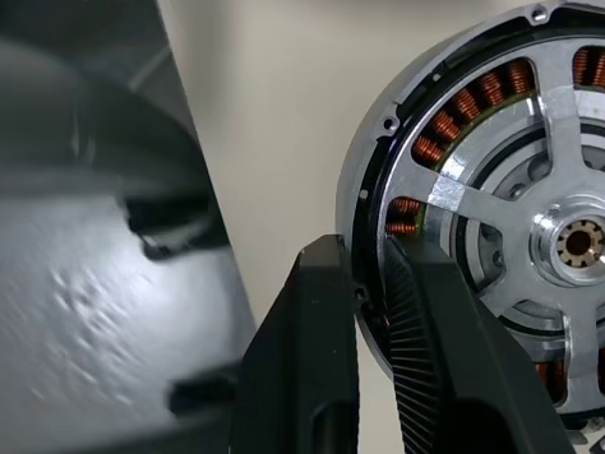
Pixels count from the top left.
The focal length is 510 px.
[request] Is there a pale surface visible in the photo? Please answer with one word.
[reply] Yes
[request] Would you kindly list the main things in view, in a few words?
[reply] Motor with copper coils, black gripper fingers, pale surface, blurry grey object
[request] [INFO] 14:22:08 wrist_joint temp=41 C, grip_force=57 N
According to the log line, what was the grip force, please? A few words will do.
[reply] 57 N
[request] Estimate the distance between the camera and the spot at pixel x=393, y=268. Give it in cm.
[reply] 8.1cm
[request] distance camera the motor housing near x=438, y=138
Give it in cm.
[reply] 9.2cm
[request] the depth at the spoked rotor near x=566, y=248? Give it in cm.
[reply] 8.8cm
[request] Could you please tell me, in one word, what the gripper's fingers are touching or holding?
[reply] Motor
